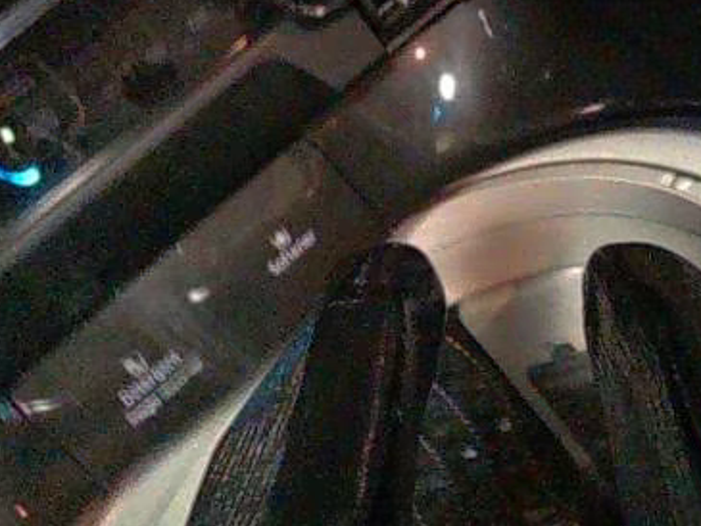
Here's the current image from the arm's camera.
Where along the depth axis is point (x=373, y=469), counting from the camera?
Answer:
Somewhere near 0.065 m.
Point (x=50, y=398) closer than 1 m to the lens? Write 1 for yes and 0 for no.
Answer:
1
Tell me how far into the scene point (x=45, y=41) sits, measured from the camera.
Answer:
Maybe 0.365 m.
Point (x=383, y=465) and point (x=70, y=37): which of them is farther from the lens?
Answer:
The farther one is point (x=70, y=37).
Please report the distance between the lens and point (x=2, y=33).
Answer:
0.362 m from the camera.
Compute the depth of point (x=148, y=129) in camera coordinates.
Answer:
Roughly 0.388 m.
